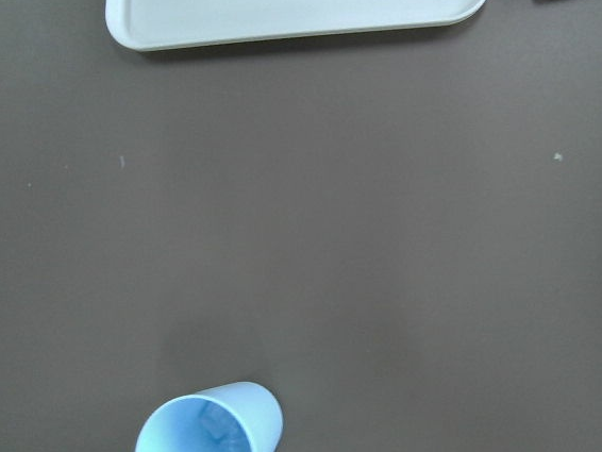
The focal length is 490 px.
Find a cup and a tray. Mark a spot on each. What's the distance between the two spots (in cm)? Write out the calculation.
Cup: at (207, 437), depth ≈ 35.2 cm
Tray: at (297, 18), depth ≈ 38.2 cm
Difference in the image plane ≈ 31.8 cm
Depth difference = 38.2 − 35.2 = 3.0 cm
Distance = √(difference in the image plane² + depth difference²) = √(31.8² + 3.0²) = 31.9 cm
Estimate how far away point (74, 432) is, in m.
0.39
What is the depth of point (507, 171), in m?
0.34
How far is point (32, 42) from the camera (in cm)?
42.7
